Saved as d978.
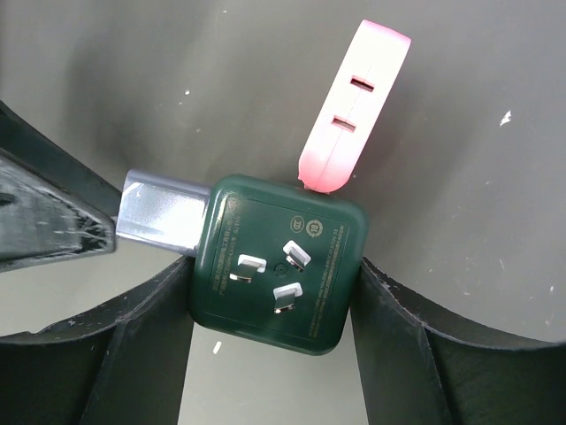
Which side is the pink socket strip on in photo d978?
Right
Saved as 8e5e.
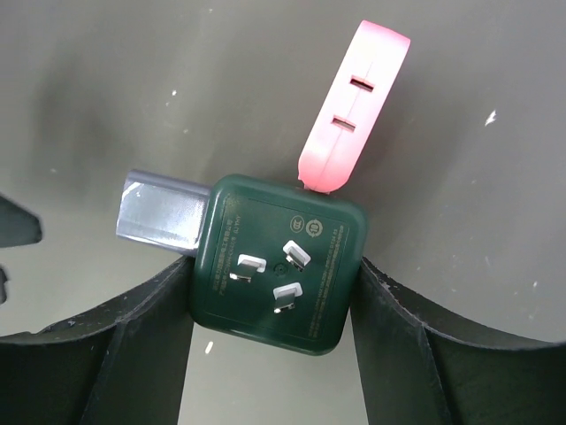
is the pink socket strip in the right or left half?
Right
